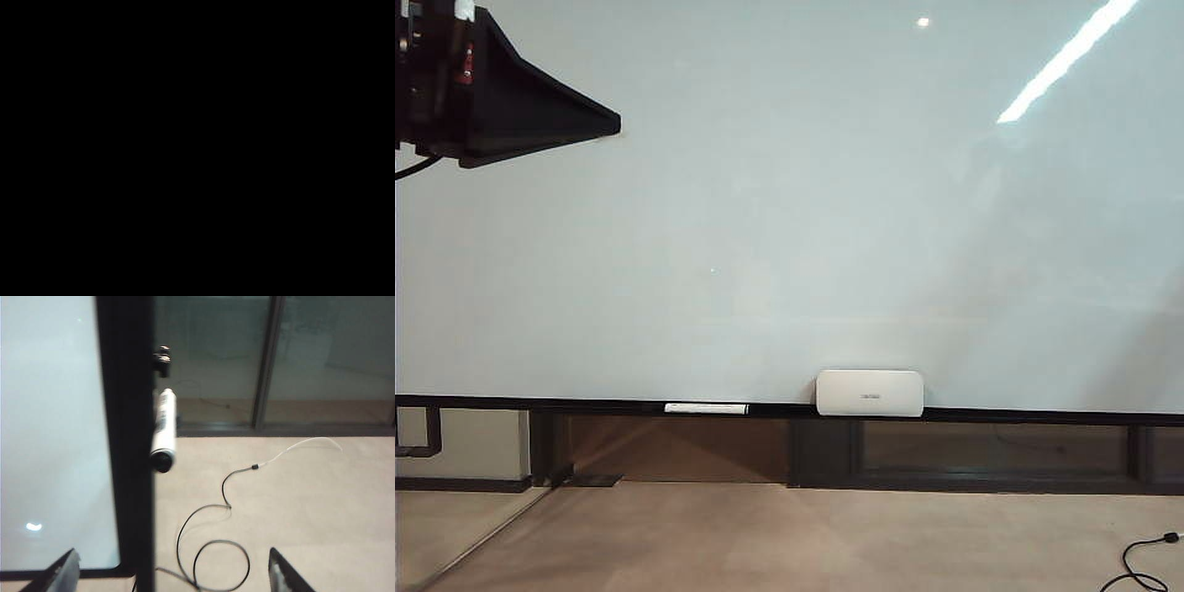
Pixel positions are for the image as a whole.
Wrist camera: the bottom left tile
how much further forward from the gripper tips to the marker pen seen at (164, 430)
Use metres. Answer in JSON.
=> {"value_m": 0.120}
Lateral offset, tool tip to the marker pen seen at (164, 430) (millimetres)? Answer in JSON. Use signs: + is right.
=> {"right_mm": -21}
